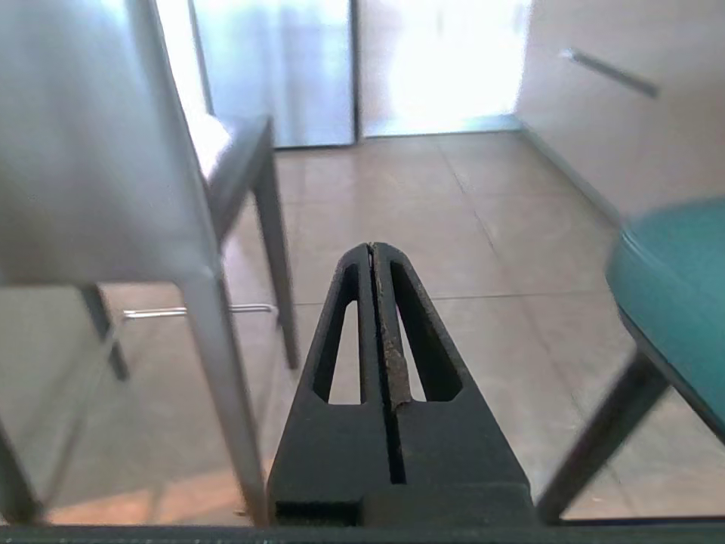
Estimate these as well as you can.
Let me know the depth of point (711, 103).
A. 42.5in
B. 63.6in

A

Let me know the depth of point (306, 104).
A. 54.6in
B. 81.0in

B

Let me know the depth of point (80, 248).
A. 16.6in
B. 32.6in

A

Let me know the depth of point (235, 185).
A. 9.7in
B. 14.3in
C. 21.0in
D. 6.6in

C

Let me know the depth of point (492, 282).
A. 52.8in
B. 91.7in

A

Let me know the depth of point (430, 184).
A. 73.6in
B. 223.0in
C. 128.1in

A

